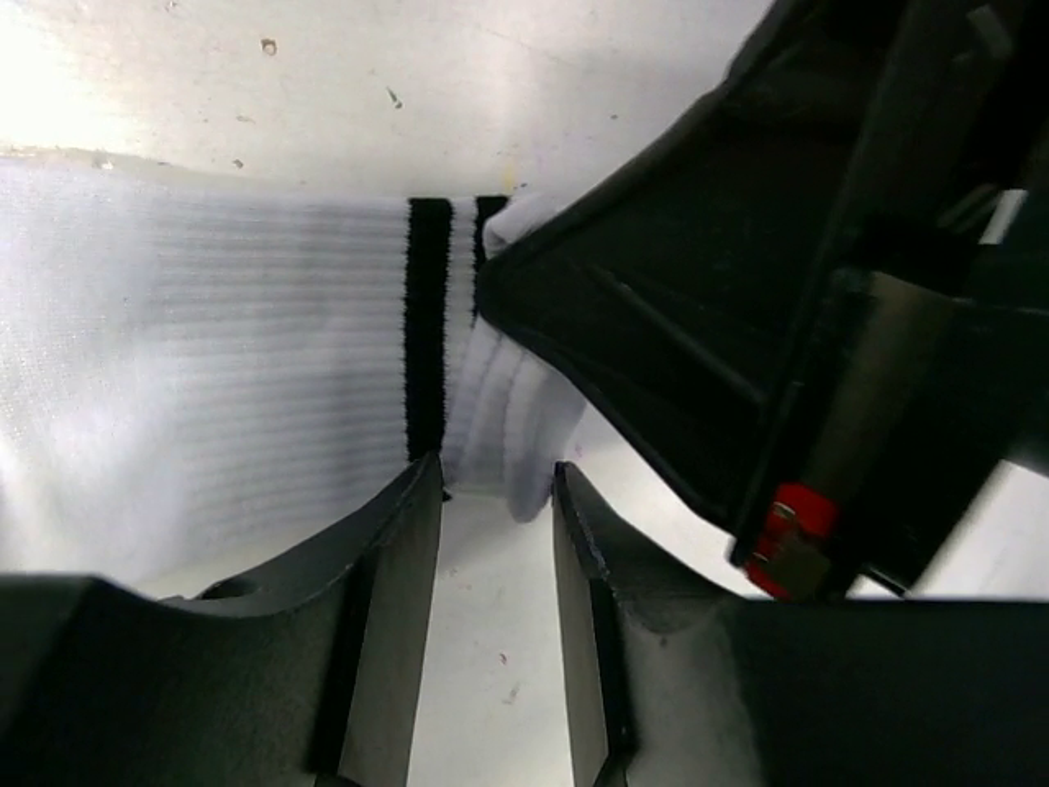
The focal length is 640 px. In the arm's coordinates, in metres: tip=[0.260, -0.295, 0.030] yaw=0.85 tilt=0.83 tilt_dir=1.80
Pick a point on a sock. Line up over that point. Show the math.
Sock: pixel (227, 361)
Where the gripper would land: (472, 459)
Offset right in the image ≈ -0.053 m
Offset up in the image ≈ 0.028 m
Image right, in the arm's axes = (cos(yaw), sin(yaw)) = (cos(0.85), sin(0.85)) = (0.660, 0.751)
Image up, in the arm's axes = (-sin(yaw), cos(yaw)) = (-0.751, 0.660)
Move = offset right × image right + offset up × image up = -0.053 × (0.660, 0.751) + 0.028 × (-0.751, 0.660) = (-0.056, -0.021) m
Target = tip + move = (0.260, -0.295) + (-0.056, -0.021) = (0.204, -0.316) m
Distance to move = √((-0.056)² + (-0.021)²) = 0.060 m
Lined up before the move (within 0.02 m)? 0.060 ≥ 0.02, so no
